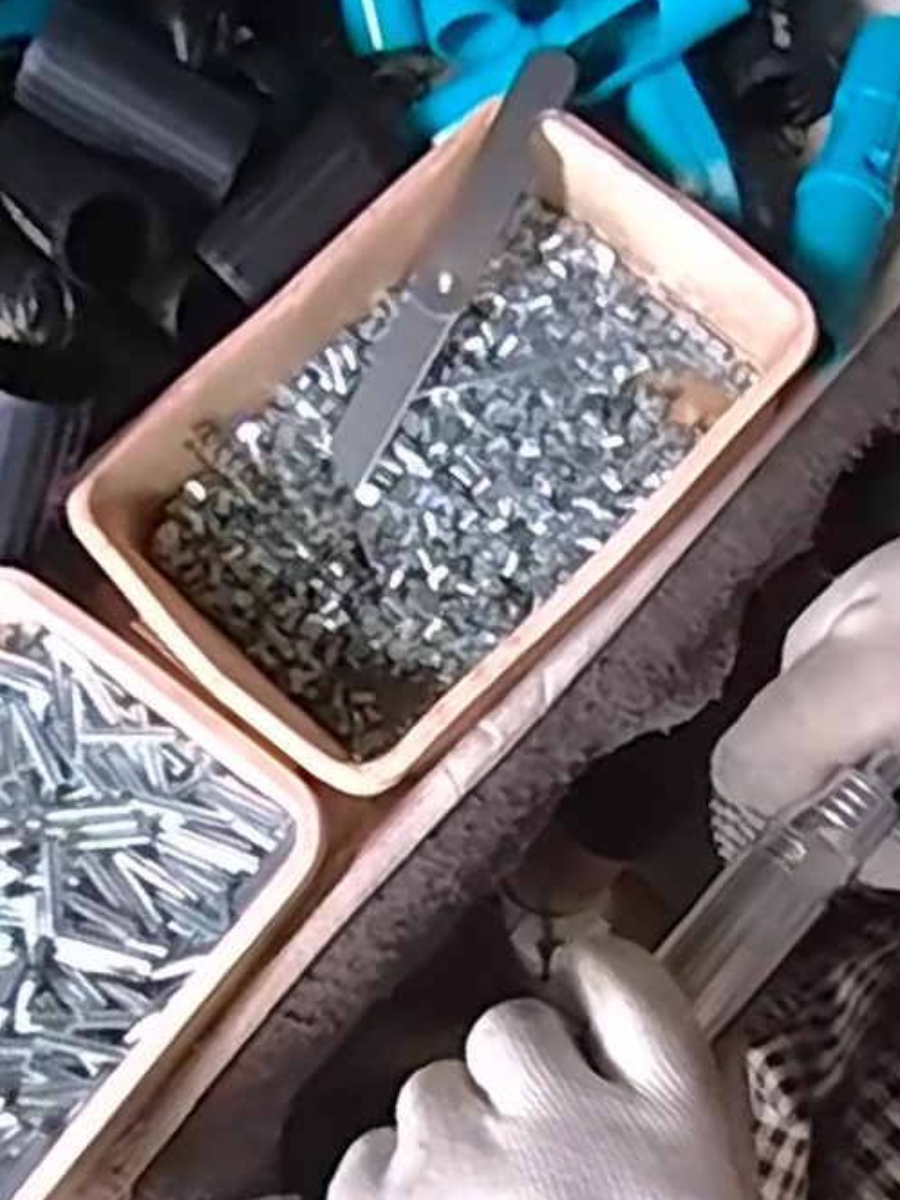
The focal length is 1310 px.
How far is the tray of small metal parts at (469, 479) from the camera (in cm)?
40.3
